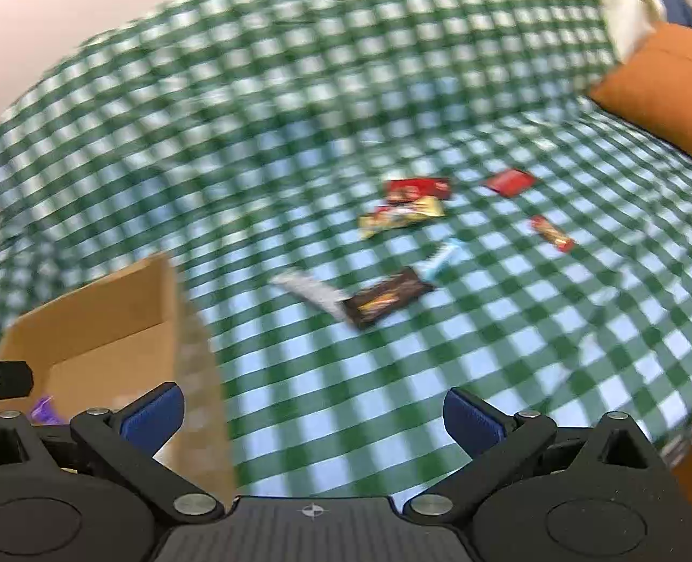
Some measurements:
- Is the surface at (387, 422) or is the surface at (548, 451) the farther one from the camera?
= surface at (387, 422)
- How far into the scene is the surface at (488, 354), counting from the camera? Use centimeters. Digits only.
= 40.6
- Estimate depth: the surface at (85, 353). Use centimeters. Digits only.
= 49.8
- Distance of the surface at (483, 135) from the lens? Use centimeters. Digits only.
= 73.4
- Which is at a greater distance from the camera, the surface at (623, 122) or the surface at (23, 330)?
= surface at (623, 122)
